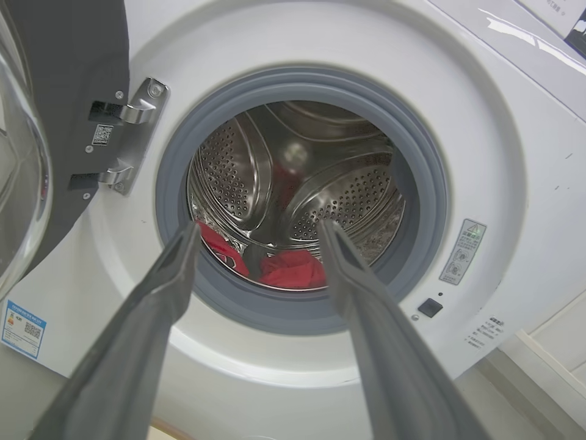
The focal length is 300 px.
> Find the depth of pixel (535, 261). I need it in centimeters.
Maybe 34.9 cm.
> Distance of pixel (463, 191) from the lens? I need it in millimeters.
Estimated at 339 mm.
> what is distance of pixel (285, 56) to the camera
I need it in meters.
0.289 m or so.
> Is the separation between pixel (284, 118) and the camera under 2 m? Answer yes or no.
Yes
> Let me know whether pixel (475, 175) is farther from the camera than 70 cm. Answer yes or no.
No
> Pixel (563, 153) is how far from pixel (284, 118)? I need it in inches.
Approximately 19.4 in.
